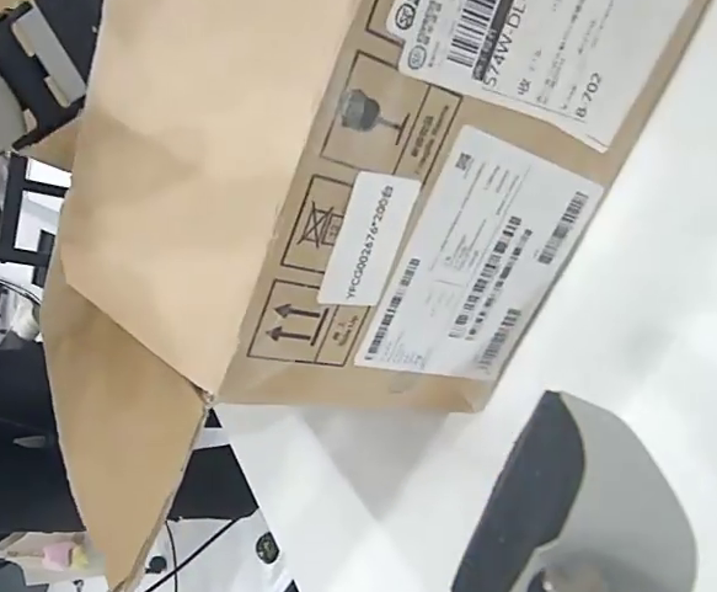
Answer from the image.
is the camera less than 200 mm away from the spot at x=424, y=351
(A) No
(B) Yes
(A)
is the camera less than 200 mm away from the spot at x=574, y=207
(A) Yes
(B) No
(B)
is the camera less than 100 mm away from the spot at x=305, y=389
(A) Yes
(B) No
(B)
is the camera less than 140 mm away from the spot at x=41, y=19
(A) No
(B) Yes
(A)
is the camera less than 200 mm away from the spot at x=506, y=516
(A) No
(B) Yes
(B)
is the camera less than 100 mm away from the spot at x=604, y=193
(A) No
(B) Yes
(A)
